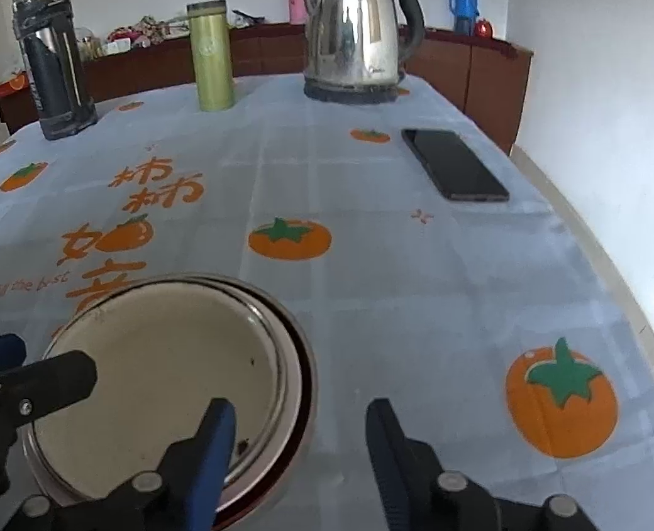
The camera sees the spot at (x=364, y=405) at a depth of 0.19 m.
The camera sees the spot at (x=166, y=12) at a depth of 2.03 m.
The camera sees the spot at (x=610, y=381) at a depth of 0.20 m.
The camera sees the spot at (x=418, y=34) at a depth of 0.58 m.
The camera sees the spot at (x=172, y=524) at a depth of 0.06 m.
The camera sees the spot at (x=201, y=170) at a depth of 0.40 m.
